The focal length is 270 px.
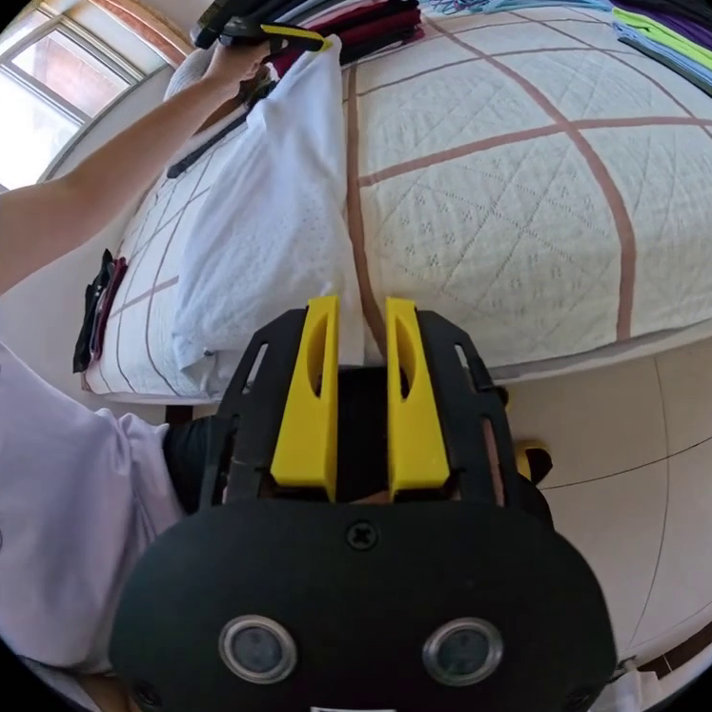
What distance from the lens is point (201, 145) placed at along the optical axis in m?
0.514

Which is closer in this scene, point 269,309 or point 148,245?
point 269,309

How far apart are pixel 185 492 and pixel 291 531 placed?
358 millimetres

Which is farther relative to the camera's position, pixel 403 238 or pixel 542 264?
pixel 403 238

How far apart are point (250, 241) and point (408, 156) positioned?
165mm

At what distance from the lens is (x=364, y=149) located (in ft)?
0.696

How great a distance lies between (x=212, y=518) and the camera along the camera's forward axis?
49mm

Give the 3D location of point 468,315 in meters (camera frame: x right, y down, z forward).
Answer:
(0.081, -0.029, 0.181)

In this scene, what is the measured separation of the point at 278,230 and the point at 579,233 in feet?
0.781

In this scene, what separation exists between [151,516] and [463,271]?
463 mm

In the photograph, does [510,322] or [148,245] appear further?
[148,245]

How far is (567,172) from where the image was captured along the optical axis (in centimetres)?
12.5

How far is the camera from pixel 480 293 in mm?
170

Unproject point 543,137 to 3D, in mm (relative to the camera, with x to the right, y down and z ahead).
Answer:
(148, -170, 134)

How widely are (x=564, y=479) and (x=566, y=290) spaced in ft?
2.179

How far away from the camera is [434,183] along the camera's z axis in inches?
6.77

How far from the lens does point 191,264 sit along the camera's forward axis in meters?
0.271

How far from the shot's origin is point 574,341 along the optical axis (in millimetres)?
171

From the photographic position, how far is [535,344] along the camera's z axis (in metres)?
0.184

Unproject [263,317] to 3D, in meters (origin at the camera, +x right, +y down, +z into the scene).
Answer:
(-0.079, -0.032, 0.219)

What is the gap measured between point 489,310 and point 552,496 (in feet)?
2.245

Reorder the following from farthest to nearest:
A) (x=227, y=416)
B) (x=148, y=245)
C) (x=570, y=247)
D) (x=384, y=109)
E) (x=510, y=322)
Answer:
(x=148, y=245) → (x=384, y=109) → (x=510, y=322) → (x=570, y=247) → (x=227, y=416)

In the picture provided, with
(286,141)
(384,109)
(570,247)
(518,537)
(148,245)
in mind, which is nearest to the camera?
(518,537)
